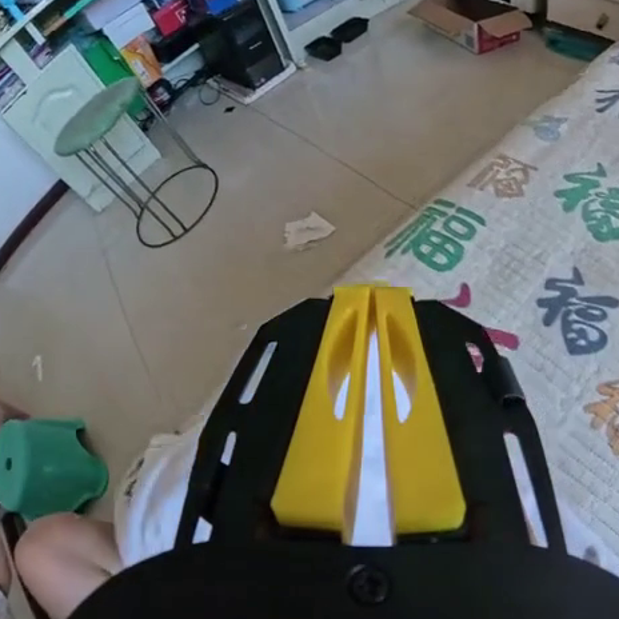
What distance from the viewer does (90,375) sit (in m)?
1.177

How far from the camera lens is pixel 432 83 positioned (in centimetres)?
118.6

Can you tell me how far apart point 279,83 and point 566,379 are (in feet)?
5.605

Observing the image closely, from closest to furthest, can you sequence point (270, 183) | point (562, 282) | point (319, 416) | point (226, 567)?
point (226, 567) → point (319, 416) → point (562, 282) → point (270, 183)

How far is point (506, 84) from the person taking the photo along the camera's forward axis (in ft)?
3.484

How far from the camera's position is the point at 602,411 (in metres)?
0.240

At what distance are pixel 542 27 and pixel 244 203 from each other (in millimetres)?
1397

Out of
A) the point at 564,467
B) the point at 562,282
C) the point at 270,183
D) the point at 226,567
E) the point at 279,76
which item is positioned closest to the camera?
the point at 226,567

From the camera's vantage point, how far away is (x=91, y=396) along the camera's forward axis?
113.5 centimetres

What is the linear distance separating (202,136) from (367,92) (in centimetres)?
74.6

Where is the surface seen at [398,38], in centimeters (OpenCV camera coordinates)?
(36.0, -124.0, 140.8)

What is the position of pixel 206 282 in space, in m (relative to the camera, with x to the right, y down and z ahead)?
(-0.319, -0.082, 1.138)

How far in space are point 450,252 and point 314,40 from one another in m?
1.709

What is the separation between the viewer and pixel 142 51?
1.405 metres

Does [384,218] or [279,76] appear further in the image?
[279,76]

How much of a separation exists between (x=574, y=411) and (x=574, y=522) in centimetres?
9.2

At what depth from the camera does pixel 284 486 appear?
2.59 inches

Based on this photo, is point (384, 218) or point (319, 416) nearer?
point (319, 416)

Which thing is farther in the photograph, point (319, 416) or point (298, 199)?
point (298, 199)

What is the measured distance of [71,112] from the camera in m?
1.231

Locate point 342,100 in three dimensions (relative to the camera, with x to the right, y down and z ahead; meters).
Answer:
(0.104, -0.803, 1.311)

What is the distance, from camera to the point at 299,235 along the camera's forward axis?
108.2cm

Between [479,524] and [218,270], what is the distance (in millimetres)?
1143
